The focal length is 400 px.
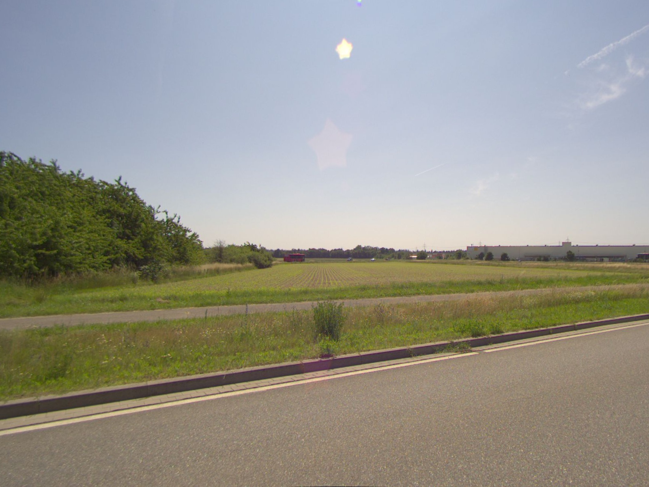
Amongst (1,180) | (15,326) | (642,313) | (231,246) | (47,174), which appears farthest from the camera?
(231,246)

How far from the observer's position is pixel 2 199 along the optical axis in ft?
67.8

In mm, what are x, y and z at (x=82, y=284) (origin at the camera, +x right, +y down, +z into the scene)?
(-12354, 2038, 20931)

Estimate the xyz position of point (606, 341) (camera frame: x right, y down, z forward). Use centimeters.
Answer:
(535, 179, 736)

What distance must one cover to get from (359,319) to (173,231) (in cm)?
3514

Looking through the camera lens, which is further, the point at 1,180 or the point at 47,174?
the point at 47,174

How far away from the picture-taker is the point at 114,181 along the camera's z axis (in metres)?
32.4

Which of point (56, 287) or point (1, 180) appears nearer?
point (56, 287)

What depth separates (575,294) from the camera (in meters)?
13.1

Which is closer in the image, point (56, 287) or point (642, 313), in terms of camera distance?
point (642, 313)

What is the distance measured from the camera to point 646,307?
11.4 metres

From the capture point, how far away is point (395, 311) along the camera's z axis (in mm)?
9830

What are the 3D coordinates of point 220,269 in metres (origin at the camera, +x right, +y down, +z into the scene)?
(-12.62, 3.07, 49.15)

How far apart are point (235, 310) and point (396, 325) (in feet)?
18.4

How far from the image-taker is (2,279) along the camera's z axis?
53.1 ft

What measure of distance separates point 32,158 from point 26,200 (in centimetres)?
1048

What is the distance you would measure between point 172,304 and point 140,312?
135cm

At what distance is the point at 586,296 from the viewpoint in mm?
13255

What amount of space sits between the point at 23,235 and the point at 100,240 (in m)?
5.69

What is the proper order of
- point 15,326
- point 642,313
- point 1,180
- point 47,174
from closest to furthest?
point 15,326 → point 642,313 → point 1,180 → point 47,174

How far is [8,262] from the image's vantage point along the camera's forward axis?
16.7 meters

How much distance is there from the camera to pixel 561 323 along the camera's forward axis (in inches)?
350

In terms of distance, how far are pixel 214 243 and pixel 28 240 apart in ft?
166
